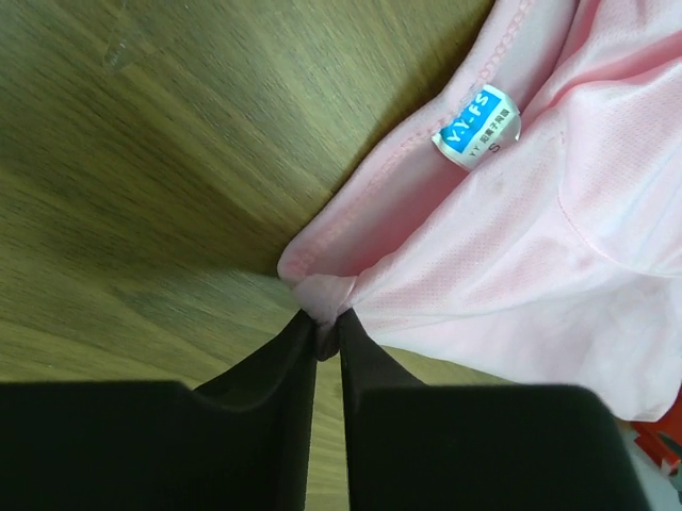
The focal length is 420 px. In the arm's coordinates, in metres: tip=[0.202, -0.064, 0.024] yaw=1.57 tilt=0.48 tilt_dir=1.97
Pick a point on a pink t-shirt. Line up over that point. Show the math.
Pink t-shirt: pixel (513, 245)
Going straight down, the gripper lands at: (325, 313)
Offset right in the image ≈ 0.081 m
Offset up in the image ≈ 0.005 m
Image right, in the arm's axes = (cos(yaw), sin(yaw)) = (cos(1.57), sin(1.57)) = (0.001, 1.000)
Image up, in the arm's axes = (-sin(yaw), cos(yaw)) = (-1.000, 0.001)
Move = offset right × image right + offset up × image up = 0.081 × (0.001, 1.000) + 0.005 × (-1.000, 0.001) = (-0.005, 0.081) m
Target = tip + move = (0.202, -0.064) + (-0.005, 0.081) = (0.197, 0.017) m
Distance to move = √((-0.005)² + 0.081²) = 0.081 m
Lined up to begin with (within 0.02 m)? 0.081 ≥ 0.02, so no
